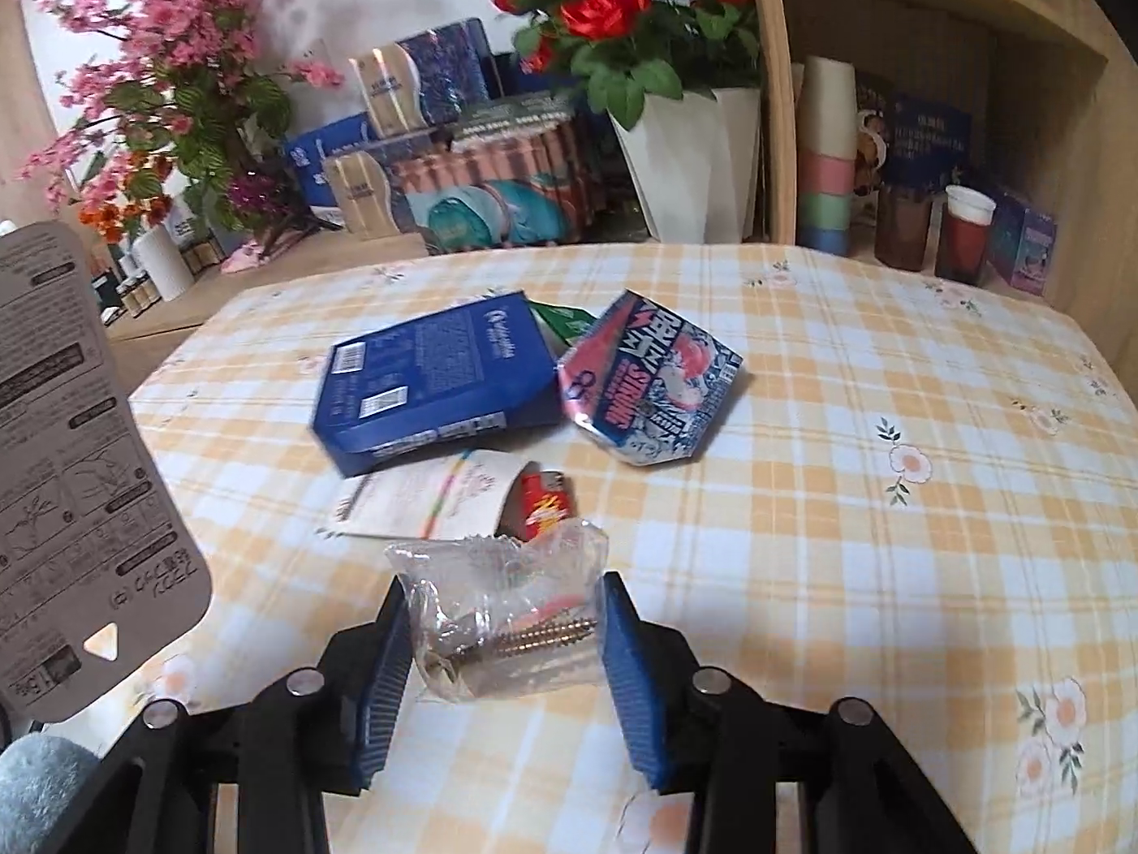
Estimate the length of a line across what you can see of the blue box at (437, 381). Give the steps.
Real span ≈ 15.2 cm
Edge pixels: (311, 415), (551, 352)
Span in the image = √((551 - 311)² + (415 - 352)²) = 248 px
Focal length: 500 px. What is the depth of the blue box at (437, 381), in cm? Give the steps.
Distance = focal length · real span / span in the image = 500 · 15.2 / 248 = 30.6 cm
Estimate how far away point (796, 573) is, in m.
0.201
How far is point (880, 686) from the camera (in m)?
0.152
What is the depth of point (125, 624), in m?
0.135
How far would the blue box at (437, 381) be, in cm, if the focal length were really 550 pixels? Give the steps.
Distance = focal length · real span / span in the image = 550 · 15.2 / 248 = 33.7 cm
